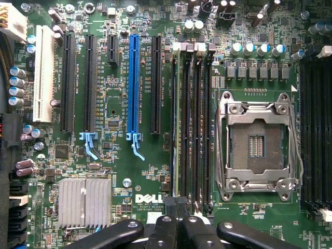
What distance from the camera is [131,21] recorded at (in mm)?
197

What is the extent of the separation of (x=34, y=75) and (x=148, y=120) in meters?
0.117

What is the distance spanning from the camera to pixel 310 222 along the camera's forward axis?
194 millimetres

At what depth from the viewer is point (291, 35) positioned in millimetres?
200

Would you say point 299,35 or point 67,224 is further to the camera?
point 299,35

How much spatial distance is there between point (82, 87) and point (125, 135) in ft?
0.202

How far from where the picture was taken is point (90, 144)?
0.180m

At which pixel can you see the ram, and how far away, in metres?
(177, 119), 0.185 metres

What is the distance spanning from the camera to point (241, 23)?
199 millimetres

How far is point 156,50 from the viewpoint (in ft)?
0.623

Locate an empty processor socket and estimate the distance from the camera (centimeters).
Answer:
[257,145], 19.3 centimeters

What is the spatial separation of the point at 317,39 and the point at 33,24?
278 mm

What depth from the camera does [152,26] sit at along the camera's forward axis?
0.197m

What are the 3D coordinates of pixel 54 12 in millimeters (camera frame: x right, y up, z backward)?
(-101, 104, -184)

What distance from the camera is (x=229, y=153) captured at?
7.52 inches

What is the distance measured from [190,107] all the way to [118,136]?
7.3 cm

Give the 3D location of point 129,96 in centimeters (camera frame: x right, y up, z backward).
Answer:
(-3.3, 2.8, -18.7)
